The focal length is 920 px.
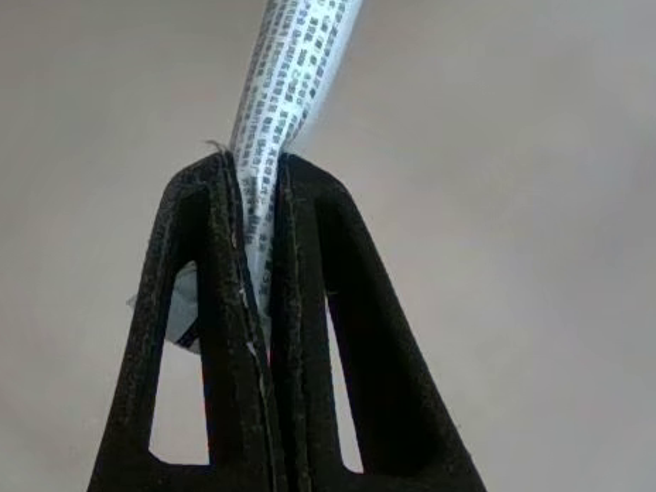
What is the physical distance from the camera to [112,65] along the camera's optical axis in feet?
0.963

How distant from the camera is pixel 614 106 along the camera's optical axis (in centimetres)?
34.1

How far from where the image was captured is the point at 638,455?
278 millimetres

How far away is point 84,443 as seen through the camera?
9.08 inches

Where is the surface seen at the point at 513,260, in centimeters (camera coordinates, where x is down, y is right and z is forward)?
(0.4, 5.5, 29.6)

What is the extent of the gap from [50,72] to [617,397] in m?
0.198

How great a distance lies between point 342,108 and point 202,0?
63 millimetres

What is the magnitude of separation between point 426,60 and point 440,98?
0.66 inches

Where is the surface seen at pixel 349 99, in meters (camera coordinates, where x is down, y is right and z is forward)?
(-0.048, 0.006, 0.308)

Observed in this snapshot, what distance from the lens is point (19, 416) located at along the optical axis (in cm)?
22.7

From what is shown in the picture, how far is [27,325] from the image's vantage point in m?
0.240

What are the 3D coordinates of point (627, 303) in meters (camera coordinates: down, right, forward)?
(0.017, 0.090, 0.302)

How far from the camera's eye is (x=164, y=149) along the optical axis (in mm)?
284

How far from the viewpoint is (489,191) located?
0.306m

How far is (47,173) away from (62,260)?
3.0 centimetres

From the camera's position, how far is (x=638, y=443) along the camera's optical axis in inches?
11.01
